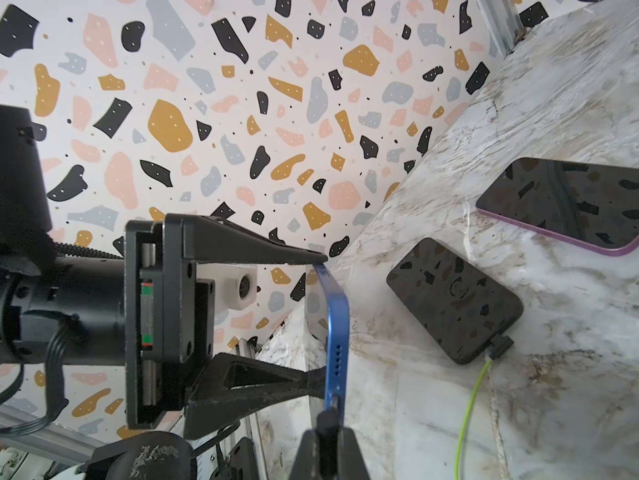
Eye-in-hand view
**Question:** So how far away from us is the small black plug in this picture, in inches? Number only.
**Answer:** 4

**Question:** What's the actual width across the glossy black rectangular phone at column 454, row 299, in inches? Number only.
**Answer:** 3

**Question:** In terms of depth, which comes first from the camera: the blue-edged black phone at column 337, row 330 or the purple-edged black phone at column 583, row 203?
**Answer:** blue-edged black phone

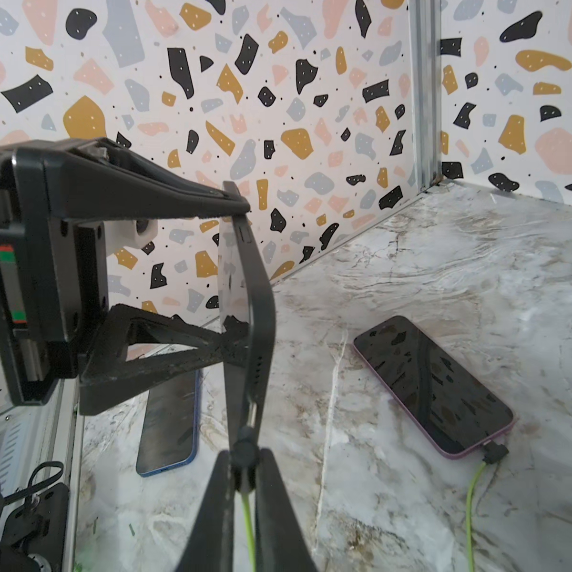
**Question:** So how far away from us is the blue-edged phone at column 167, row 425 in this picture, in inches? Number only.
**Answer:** 15

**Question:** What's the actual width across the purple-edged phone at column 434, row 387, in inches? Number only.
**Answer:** 3

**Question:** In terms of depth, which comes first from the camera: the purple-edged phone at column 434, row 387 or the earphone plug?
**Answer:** earphone plug

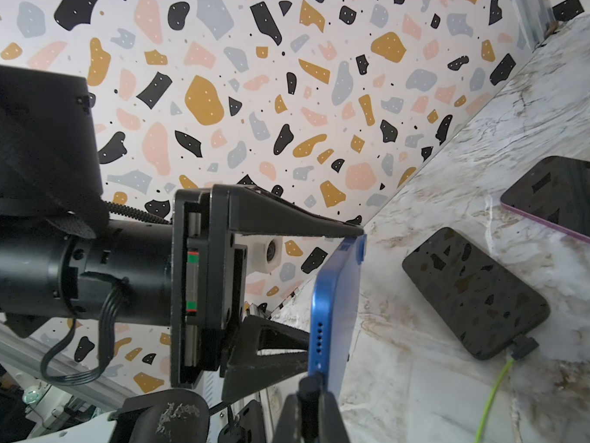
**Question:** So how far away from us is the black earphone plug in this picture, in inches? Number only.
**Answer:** 3

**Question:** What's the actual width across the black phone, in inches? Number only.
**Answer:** 3

